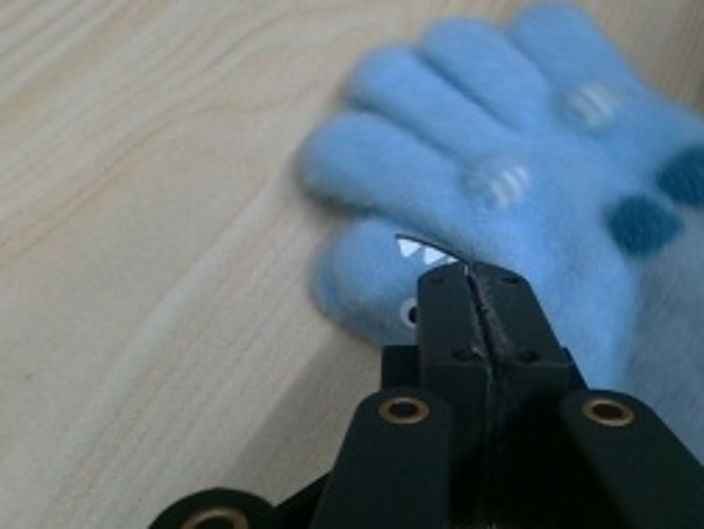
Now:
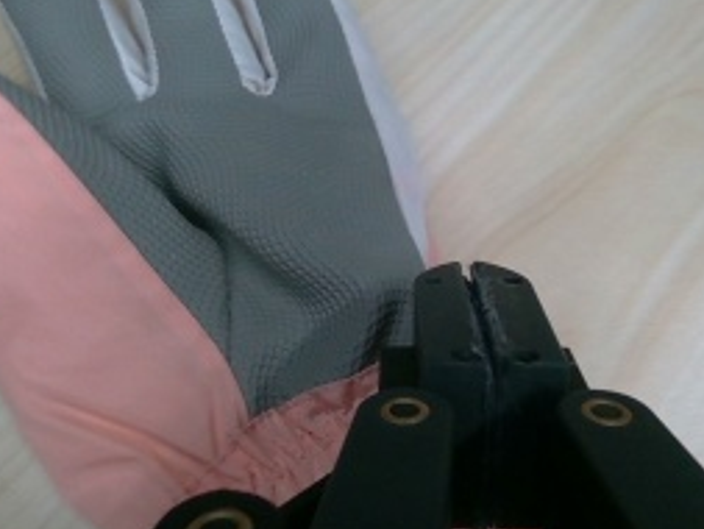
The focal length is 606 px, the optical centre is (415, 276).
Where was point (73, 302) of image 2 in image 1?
out of view
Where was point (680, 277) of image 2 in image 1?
[176, 333]
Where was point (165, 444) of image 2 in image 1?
out of view
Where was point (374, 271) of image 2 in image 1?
out of view
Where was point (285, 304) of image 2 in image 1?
out of view
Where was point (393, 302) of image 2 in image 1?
out of view
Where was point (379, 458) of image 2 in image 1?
on the gripper
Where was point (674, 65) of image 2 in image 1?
[195, 80]
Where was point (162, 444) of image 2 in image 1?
out of view
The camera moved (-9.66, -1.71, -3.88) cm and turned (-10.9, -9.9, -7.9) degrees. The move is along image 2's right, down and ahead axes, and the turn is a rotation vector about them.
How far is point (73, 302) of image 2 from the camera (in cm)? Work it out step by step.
Same point in image 1: out of view, so can't triangulate
Depth by eye ≈ 14.4 cm
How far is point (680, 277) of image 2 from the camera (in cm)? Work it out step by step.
Same point in image 1: (176, 333)
Lens distortion: small
Without the rotation = (176, 333) rotated by (10.9, 9.9, 7.9) degrees = (292, 193)
Shift in x = 292 - 680 = -388 px
Pixels from centre = 292 - 415 = -123 px
Depth = (focal length · move right - pixels from centre · move ahead) / shift = (606 · (-9.66) - (-123) · (-3.88)) / (-388) = (-5853.96 - 477.24) / (-388) = -6331.2 / (-388) = 16.3 cm
